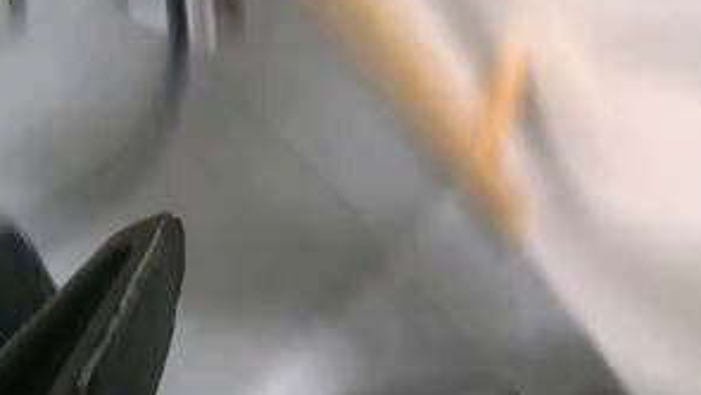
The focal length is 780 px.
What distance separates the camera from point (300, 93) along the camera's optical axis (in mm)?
790

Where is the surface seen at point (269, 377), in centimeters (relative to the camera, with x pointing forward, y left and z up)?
(96.8, 9.9, -22.3)

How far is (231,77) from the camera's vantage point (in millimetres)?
749

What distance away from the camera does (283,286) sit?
2.967ft

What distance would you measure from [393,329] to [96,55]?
44.8cm

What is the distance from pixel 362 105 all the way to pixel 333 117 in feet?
0.11

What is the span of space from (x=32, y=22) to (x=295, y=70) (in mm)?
233

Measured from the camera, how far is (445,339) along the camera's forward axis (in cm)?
87.5

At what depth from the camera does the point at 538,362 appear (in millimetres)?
797

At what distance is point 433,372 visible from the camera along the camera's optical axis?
864 millimetres

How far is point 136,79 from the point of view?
0.71 metres

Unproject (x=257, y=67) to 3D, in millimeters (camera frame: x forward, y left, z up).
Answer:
(756, 85, 120)

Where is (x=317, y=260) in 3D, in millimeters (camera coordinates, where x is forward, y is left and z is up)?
(909, 37, -74)

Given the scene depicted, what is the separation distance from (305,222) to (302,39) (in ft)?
0.69

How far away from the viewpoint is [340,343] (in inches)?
37.75

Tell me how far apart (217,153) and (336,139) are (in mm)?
128

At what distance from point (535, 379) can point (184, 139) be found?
1.397 feet

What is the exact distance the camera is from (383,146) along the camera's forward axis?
870 millimetres
